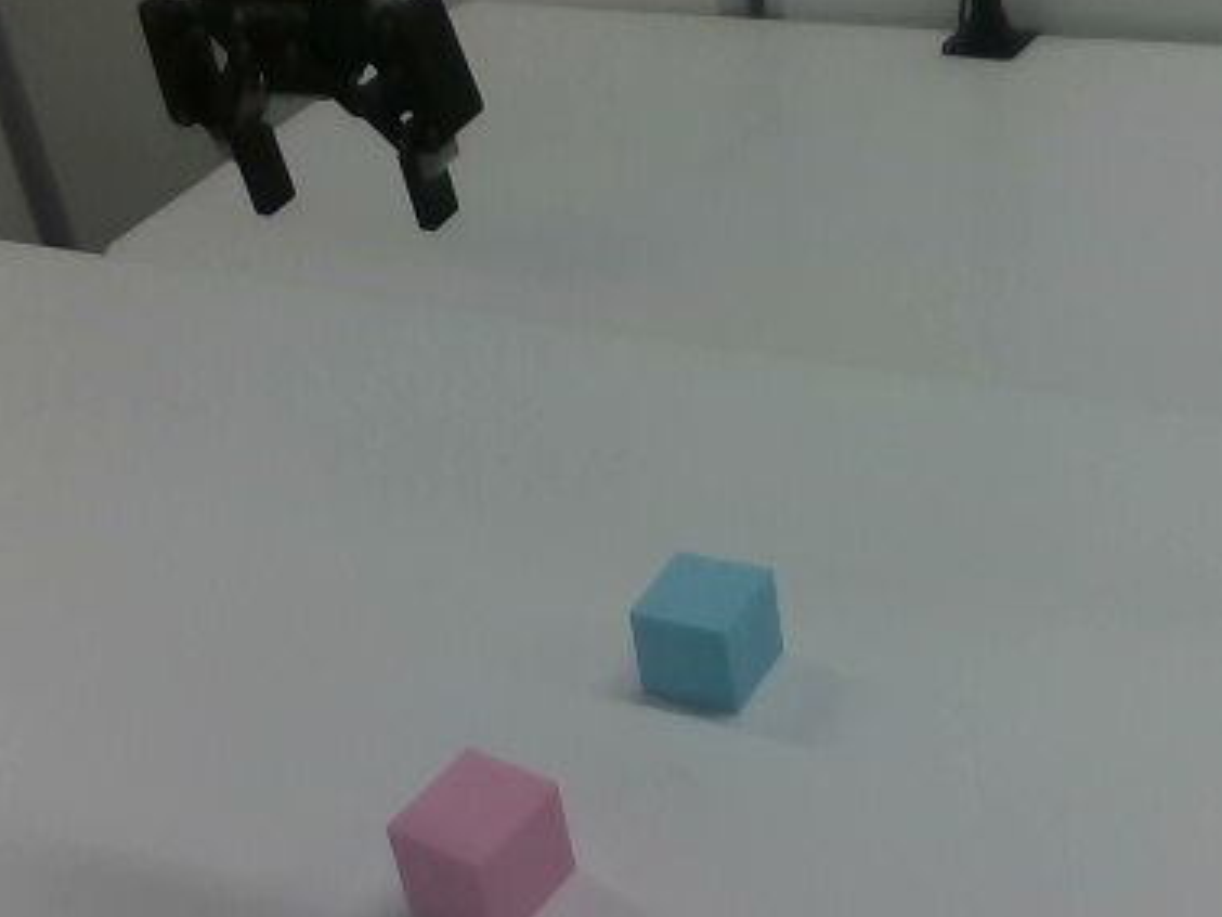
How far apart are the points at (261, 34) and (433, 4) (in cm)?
7.9
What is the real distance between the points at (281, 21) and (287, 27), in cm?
0.4
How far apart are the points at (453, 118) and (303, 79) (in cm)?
6.9
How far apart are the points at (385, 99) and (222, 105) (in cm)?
8.7
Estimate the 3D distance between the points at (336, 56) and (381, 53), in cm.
2.5
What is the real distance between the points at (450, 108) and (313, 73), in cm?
5.8
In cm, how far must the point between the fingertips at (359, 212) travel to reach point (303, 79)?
7.2
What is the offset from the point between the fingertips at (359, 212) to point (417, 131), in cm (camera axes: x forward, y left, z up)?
-5.8, -3.4, 2.6
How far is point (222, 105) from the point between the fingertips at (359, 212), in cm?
7.3
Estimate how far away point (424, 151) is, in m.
0.817
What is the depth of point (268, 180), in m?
0.879
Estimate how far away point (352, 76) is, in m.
0.813
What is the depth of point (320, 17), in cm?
79.4
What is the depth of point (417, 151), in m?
0.819
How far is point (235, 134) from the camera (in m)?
0.858
